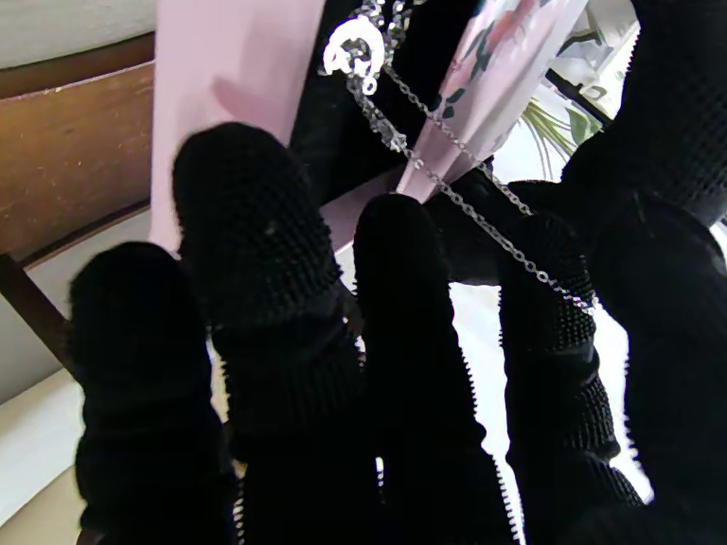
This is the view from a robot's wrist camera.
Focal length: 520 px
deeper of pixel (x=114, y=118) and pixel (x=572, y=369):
pixel (x=114, y=118)
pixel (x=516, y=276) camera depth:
109 mm
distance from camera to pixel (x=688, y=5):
116 mm
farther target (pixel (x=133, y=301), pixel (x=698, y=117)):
pixel (x=698, y=117)
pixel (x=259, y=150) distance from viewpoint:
74 mm
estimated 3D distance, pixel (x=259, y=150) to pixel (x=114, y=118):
242 mm
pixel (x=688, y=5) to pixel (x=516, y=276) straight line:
78 mm
